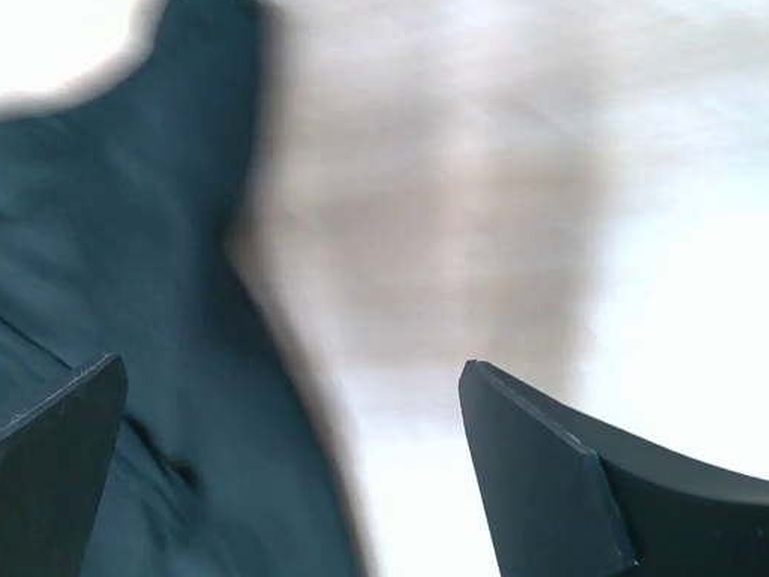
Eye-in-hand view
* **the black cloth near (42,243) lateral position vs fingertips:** Left by 0.089 m.
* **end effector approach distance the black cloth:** 0.067 m.
